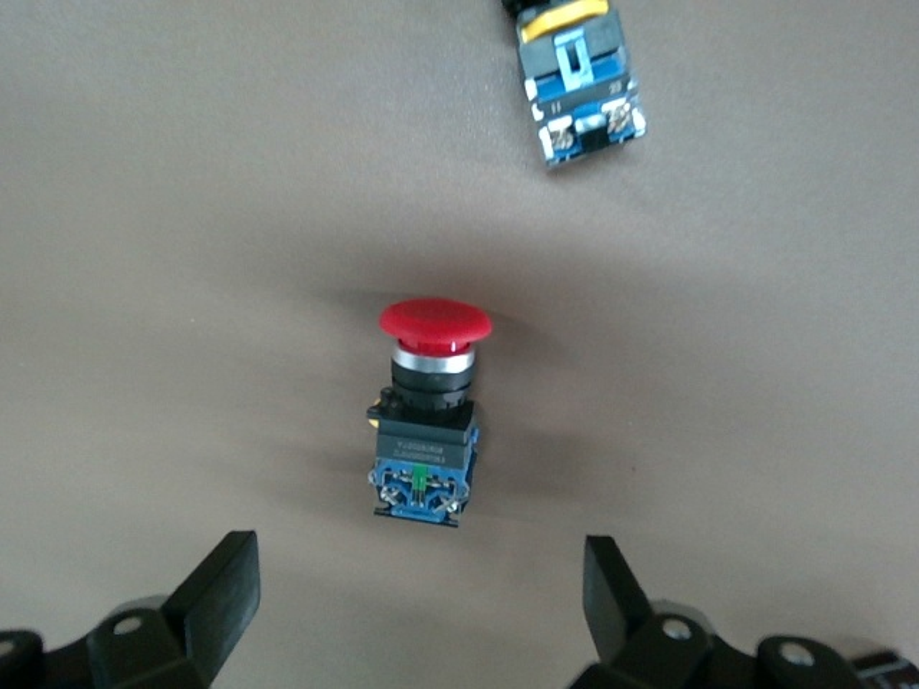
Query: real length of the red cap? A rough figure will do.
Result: about 37 millimeters
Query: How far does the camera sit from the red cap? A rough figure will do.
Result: about 184 millimeters
